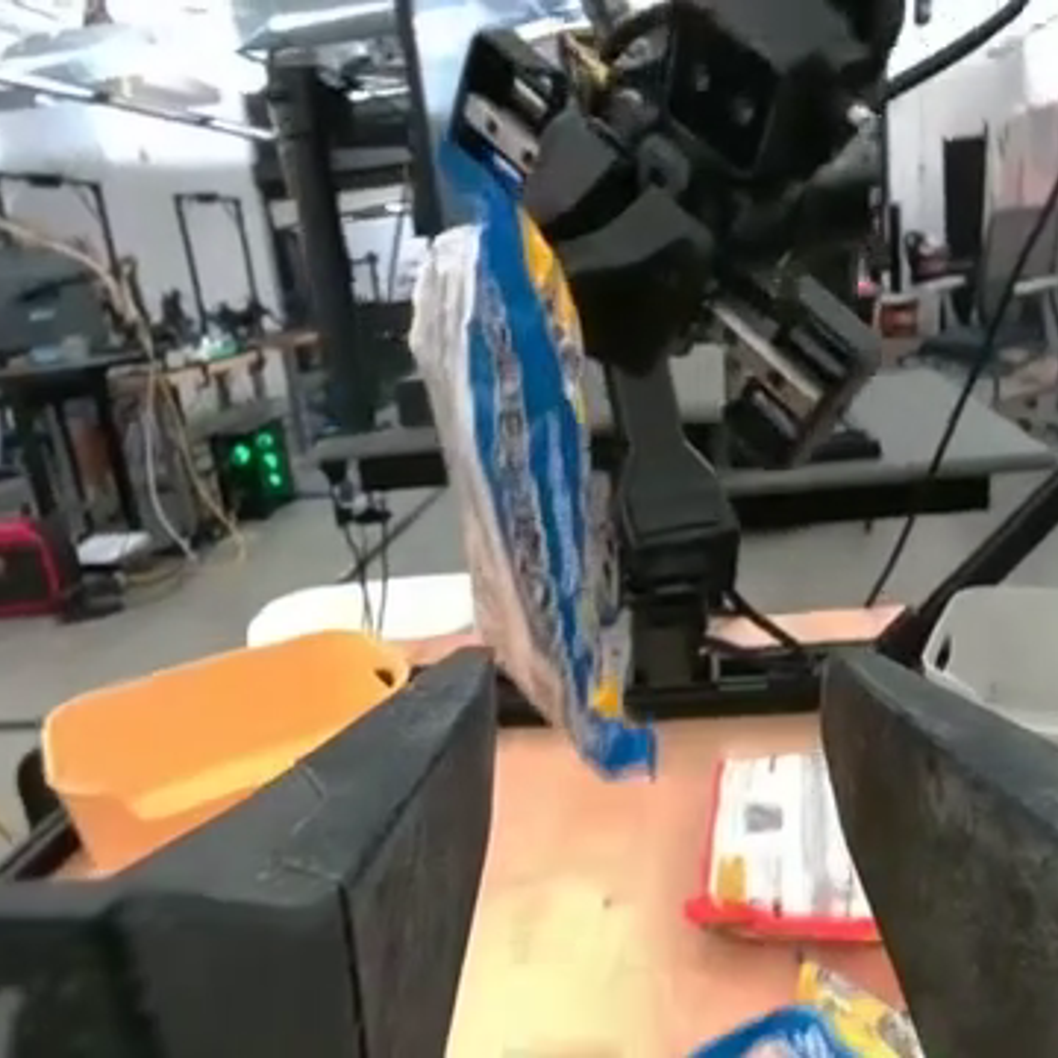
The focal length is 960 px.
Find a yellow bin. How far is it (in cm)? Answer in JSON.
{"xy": [168, 745], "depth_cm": 61.2}
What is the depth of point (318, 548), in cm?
424.7
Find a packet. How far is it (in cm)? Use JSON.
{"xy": [495, 339], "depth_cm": 18.6}
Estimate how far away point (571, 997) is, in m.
0.413
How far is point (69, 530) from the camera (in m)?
3.934
